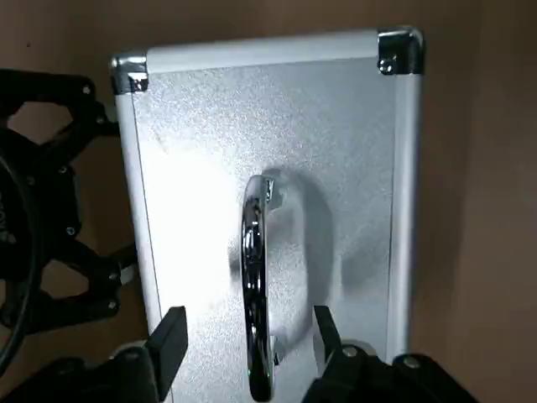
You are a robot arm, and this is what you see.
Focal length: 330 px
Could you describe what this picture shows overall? A silvery, case-like panel with rounded metal edges, shiny corner caps and a polished handle sits against a plain brown surface. Two black gripper fingers reach in from the bottom, and a black mechanical frame with a cable is at the left. A bright glare falls on the left part of the panel.
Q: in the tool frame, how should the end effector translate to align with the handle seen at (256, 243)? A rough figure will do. Right by 0 cm; up by 4 cm
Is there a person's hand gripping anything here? No, no hand is visible.
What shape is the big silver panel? Roughly rectangular
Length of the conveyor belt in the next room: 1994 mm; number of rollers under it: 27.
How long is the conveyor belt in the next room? 1994 mm
